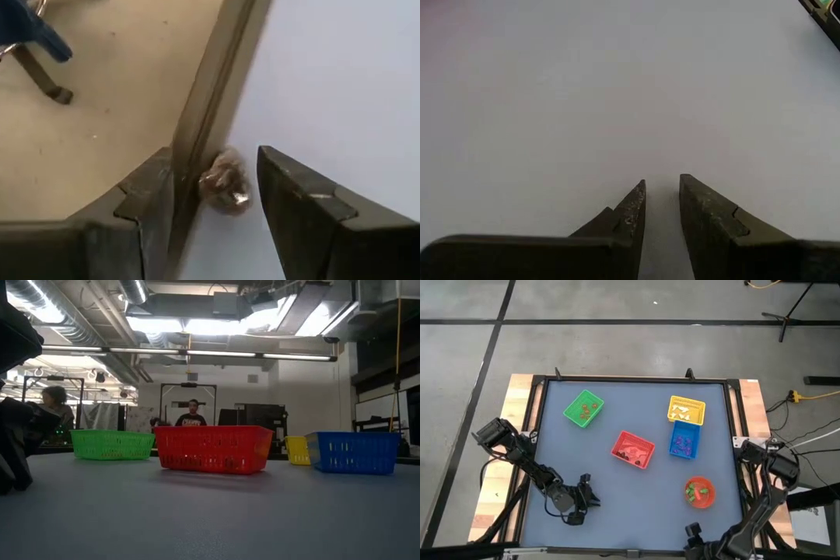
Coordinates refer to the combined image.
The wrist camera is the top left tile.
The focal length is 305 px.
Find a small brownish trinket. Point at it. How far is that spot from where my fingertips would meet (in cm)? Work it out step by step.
Where the fingertips would meet: at (214, 166), depth: about 10.9 cm
Small brownish trinket: at (225, 184), depth: about 12.2 cm
Forward = object depth - fingertip depth = 12.2 - 10.9 = 1.3 cm
Right of the fingertips: about 0.6 cm
Down from the fingertips: about 1.0 cm
Total distance = sqrt(forward^2 + right^2 + down^2) = sqrt(1.3^2 + 0.6^2 + 1.0^2) = 1.7 cm
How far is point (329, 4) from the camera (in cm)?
14.4
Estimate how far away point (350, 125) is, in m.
0.136
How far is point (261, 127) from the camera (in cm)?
13.4
